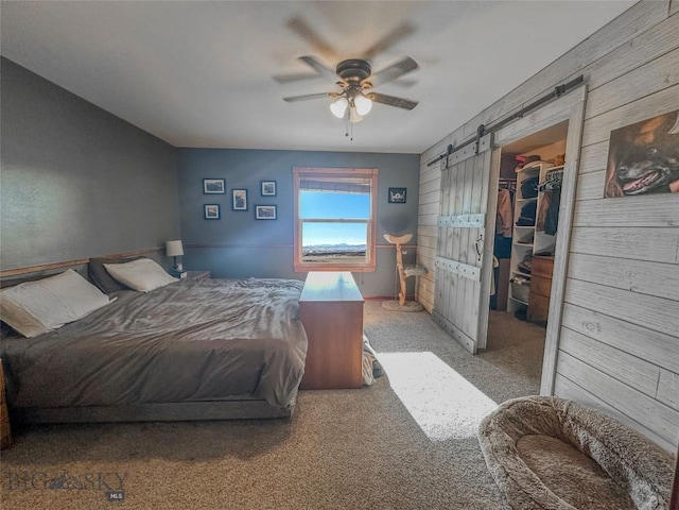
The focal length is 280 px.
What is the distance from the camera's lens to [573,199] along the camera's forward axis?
1.75m

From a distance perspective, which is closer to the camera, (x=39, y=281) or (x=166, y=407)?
(x=166, y=407)

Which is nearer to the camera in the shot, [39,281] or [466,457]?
[466,457]

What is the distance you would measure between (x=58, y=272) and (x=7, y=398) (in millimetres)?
1154

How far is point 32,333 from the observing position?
70.9 inches

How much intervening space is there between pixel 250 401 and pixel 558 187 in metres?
3.95

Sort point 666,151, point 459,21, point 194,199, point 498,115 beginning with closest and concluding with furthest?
point 666,151 → point 459,21 → point 498,115 → point 194,199

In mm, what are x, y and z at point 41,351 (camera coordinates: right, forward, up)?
(-1791, 1665, -578)

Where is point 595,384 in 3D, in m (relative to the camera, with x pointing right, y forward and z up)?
(1.49, 1.61, -0.75)

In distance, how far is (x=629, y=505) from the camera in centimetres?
121

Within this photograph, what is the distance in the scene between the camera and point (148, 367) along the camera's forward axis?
1693 mm

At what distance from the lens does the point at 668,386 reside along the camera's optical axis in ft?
4.14

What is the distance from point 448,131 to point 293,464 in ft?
12.1

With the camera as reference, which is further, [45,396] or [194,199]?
[194,199]

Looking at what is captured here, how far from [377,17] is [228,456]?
104 inches

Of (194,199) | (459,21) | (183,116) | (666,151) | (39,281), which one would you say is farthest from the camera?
(194,199)

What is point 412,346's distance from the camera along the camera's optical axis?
301 centimetres

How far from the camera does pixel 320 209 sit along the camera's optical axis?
4664mm

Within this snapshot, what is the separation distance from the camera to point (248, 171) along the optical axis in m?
4.47

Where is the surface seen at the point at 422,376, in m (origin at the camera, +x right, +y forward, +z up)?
(0.73, 2.43, -1.07)

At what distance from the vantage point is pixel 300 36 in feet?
5.68

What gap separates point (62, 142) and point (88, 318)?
1610mm

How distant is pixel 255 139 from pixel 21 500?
384 cm
